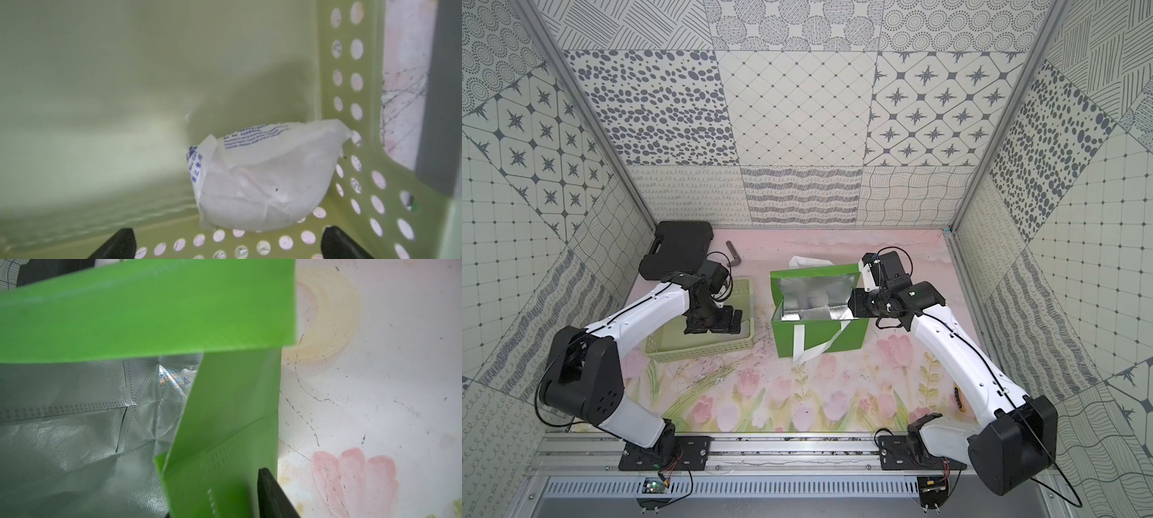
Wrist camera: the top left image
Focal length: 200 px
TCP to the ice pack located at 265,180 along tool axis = 0.03 m
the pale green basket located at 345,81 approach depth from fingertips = 0.05 m
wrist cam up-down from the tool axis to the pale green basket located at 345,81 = up 0.06 m
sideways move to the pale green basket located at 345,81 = right 0.06 m
